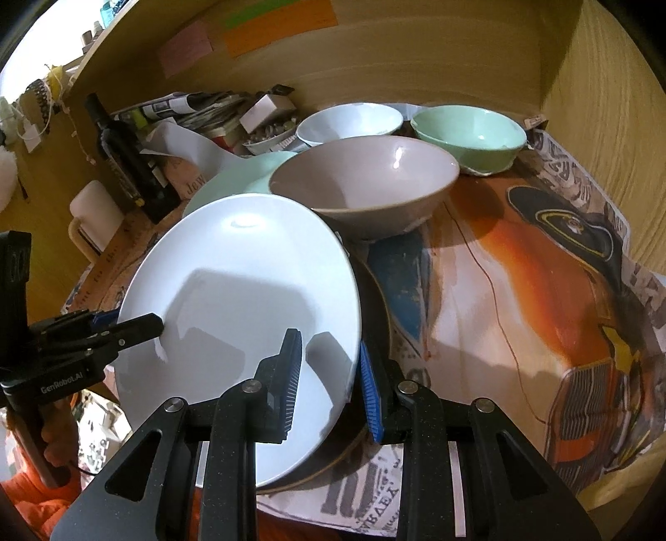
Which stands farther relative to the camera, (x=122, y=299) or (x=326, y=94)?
(x=326, y=94)

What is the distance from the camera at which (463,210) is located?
8.14 inches

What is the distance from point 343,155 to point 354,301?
0.630 feet

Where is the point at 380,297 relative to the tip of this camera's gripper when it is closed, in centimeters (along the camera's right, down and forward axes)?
(3.0, -2.3, 1.4)

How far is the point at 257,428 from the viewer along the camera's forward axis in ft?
0.204

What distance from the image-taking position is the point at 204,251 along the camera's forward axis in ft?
0.599

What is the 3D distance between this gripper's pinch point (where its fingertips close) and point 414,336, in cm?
5.3

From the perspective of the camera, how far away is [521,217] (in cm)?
18.4

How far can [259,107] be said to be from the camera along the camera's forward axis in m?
0.336

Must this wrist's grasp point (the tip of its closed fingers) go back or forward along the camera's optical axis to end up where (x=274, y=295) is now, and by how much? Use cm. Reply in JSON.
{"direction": "forward", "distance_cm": 2.2}

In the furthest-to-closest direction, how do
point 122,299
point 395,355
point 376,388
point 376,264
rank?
point 122,299 > point 376,264 > point 395,355 > point 376,388

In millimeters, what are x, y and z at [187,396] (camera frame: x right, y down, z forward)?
(-90, 79, 135)

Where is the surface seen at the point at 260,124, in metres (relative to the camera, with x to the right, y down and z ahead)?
(-0.107, -0.245, 0.359)

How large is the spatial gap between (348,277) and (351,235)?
0.212 feet

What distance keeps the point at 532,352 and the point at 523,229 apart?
0.371ft

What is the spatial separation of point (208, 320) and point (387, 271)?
132 millimetres

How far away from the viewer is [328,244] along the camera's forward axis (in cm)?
13.5

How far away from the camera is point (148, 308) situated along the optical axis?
17.1 centimetres

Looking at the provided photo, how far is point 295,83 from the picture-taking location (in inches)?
13.80

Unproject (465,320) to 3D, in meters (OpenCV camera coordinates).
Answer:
(0.085, 0.028, 0.139)

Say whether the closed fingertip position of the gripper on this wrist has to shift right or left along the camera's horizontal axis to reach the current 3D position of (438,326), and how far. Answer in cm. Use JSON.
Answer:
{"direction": "right", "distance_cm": 6.7}

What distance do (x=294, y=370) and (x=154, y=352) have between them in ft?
0.456

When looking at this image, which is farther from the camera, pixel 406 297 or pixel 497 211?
pixel 497 211

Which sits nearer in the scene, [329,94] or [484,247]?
[484,247]

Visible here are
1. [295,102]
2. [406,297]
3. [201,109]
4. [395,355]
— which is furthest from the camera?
[295,102]

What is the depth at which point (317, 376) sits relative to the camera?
11.0 centimetres

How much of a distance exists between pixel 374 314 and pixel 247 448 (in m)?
0.098
